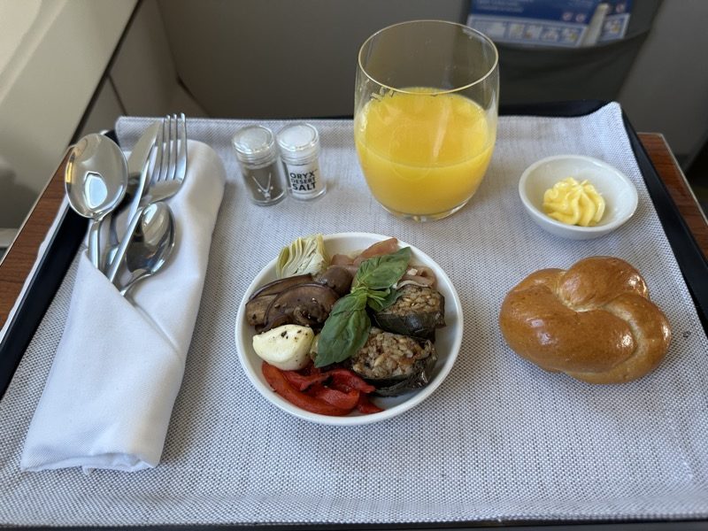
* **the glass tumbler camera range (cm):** 41
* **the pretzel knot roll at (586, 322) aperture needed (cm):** 9
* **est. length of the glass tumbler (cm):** 12
